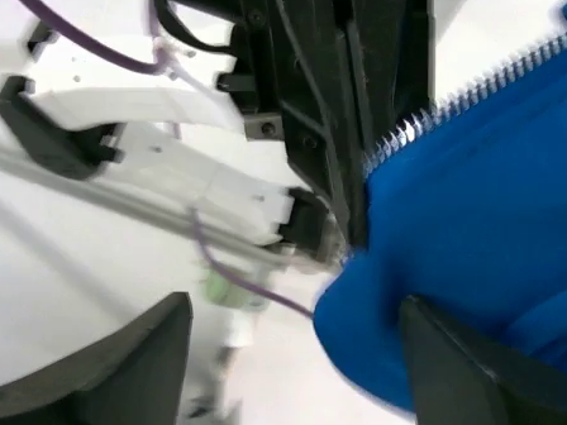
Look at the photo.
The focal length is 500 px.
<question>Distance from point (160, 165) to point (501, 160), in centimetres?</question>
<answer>42.4 cm.</answer>
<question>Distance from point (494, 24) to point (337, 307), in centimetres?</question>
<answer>57.2 cm.</answer>
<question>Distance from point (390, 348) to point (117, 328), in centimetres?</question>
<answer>114.5 cm.</answer>
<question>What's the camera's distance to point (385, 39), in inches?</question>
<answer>5.8 in.</answer>
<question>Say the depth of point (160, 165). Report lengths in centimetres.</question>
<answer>49.6 cm.</answer>
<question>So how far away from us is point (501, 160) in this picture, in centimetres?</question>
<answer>10.9 cm.</answer>
